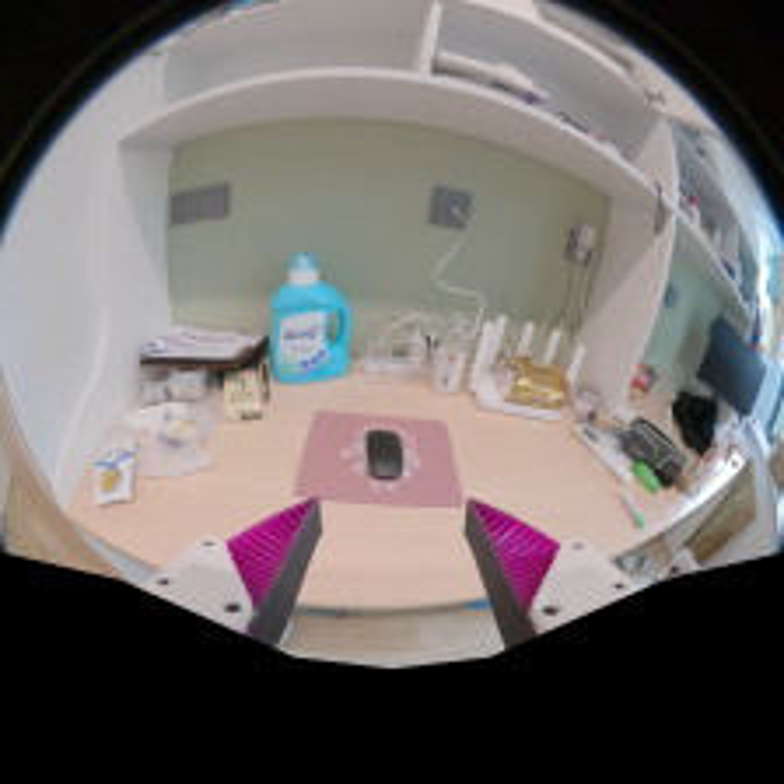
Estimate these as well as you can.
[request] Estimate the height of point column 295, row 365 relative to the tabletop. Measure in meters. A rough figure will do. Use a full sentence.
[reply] Measured up from the tabletop, point column 295, row 365 is at 0.05 m.
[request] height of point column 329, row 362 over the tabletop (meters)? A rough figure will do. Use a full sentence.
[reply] Measured up from the tabletop, point column 329, row 362 is at 0.04 m.
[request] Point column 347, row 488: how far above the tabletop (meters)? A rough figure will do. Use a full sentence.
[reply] Point column 347, row 488 is 0.00 m above the tabletop.
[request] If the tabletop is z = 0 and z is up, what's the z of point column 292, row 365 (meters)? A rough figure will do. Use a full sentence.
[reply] Relative to the tabletop, the height of point column 292, row 365 is 0.05 m.
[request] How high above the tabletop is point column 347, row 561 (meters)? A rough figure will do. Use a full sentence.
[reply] Point column 347, row 561 is 0.00 m above the tabletop.
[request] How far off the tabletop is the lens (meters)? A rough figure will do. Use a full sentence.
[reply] The camera is 0.38 m above the tabletop.
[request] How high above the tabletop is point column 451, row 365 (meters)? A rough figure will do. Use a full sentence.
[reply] Measured up from the tabletop, point column 451, row 365 is at 0.08 m.
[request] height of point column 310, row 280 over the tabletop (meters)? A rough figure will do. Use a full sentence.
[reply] Relative to the tabletop, the height of point column 310, row 280 is 0.23 m.
